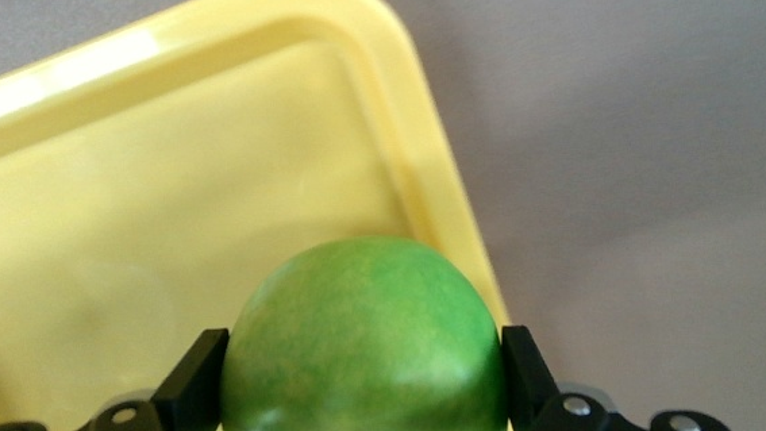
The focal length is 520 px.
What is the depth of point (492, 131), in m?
0.199
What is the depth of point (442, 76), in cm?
19.2
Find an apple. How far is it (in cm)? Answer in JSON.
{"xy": [362, 366], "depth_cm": 11.9}
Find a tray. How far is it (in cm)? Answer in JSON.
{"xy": [254, 123], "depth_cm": 19.2}
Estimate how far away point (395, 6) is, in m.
0.184
